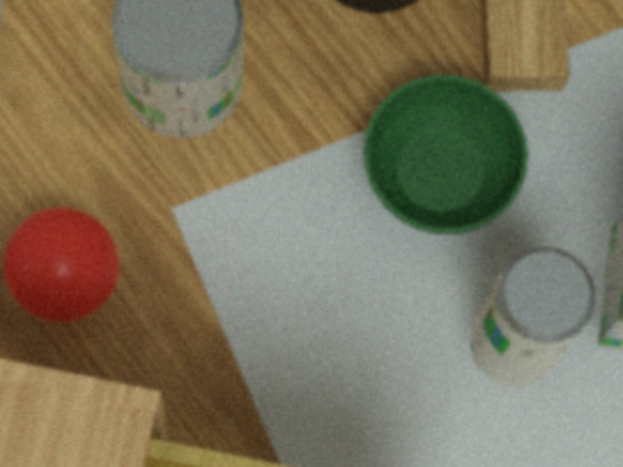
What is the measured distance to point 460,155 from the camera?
1.25m

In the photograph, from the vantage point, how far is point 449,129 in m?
1.25

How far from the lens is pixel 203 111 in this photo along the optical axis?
1209 millimetres

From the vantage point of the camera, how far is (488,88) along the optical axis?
4.024ft
